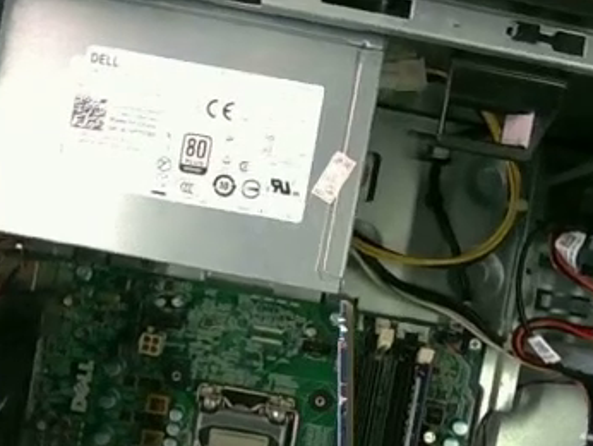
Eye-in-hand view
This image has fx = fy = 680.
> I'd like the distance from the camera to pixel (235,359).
about 34.5 cm
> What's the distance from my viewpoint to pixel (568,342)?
about 28.6 cm
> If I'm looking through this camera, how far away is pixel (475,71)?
about 21.3 cm
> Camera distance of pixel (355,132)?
about 21.1 cm
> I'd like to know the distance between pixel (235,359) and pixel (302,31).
about 18.7 cm
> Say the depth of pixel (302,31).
about 21.2 cm
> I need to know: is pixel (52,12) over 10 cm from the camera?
yes
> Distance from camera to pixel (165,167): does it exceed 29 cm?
no
